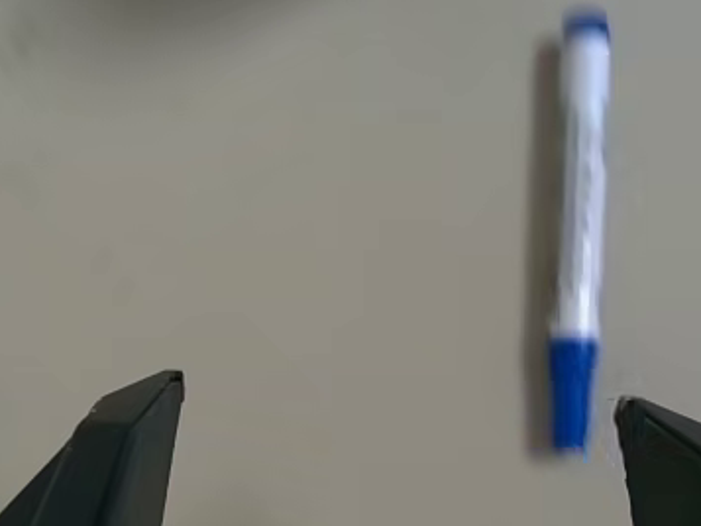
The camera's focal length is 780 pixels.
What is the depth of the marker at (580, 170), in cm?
23.1
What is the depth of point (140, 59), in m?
0.26
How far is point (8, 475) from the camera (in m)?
0.25
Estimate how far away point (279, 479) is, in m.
0.24
